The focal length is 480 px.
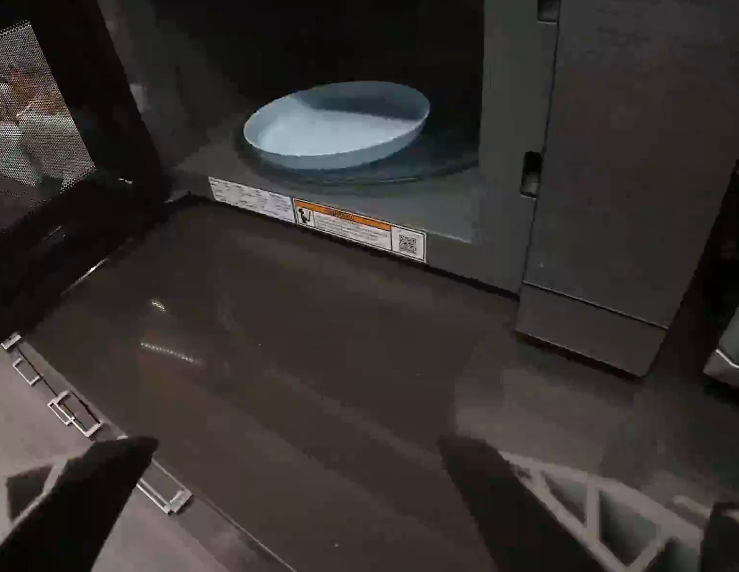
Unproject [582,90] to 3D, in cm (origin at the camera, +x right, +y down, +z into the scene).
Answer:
(9.6, -8.8, 21.6)

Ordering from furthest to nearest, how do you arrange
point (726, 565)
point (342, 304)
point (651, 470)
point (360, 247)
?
point (360, 247) > point (342, 304) > point (651, 470) > point (726, 565)

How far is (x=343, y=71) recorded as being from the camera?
0.634 m

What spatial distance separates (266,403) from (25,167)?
0.306 m

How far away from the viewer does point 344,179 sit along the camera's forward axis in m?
0.412

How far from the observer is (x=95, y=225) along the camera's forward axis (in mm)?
433

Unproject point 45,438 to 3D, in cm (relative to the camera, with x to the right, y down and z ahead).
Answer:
(-99.5, 47.1, 126.7)

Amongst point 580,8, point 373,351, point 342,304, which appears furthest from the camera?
point 342,304

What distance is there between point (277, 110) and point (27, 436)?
55.37 inches

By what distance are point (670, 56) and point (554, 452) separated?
0.206 metres

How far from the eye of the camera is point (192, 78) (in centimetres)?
49.7

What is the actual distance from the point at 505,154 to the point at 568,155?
62 millimetres

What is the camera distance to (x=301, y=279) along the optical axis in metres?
0.406

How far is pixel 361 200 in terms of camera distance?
405 millimetres

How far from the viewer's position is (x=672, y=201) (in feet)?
0.729

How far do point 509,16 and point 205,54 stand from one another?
0.378 metres

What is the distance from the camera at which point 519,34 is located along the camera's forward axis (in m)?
0.249

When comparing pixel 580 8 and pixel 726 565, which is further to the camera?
pixel 580 8

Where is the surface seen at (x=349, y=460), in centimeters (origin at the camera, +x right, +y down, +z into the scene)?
(-1.0, 10.4, 27.6)

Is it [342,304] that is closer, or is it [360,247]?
[342,304]

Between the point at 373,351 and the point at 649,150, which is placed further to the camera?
the point at 373,351

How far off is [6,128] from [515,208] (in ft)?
1.342

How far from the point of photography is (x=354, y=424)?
294 millimetres
